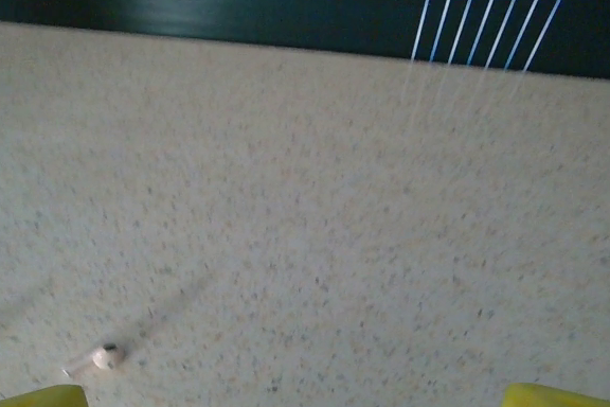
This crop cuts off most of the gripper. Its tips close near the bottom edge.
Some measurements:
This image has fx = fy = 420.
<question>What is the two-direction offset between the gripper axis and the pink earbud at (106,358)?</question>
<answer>You'd move 9.8 centimetres to the left and 7.6 centimetres down.</answer>
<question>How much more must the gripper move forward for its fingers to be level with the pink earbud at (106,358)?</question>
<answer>I'd say 10.3 centimetres.</answer>
